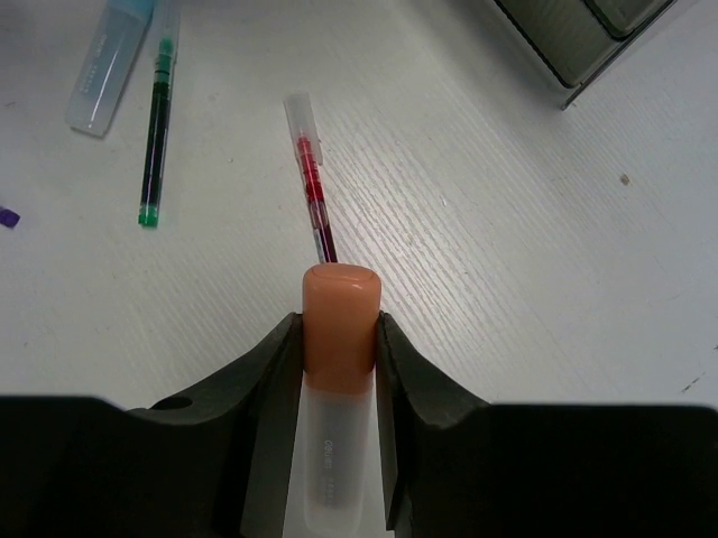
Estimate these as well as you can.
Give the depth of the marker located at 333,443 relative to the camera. about 0.152 meters
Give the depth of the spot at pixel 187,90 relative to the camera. about 0.265 meters
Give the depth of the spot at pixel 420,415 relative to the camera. about 0.068 meters
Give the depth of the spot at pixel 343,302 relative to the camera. about 0.128 meters
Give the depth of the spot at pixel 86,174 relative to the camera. about 0.260 meters
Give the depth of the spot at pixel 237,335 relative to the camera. about 0.253 meters
